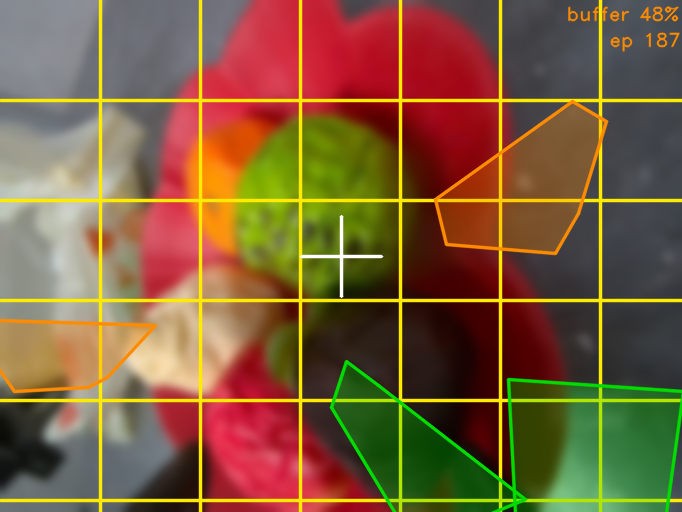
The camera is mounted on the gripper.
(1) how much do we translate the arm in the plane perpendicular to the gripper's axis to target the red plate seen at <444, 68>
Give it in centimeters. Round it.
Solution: 3cm right; 9cm up
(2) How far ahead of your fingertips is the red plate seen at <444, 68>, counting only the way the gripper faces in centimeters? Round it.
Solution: 5cm
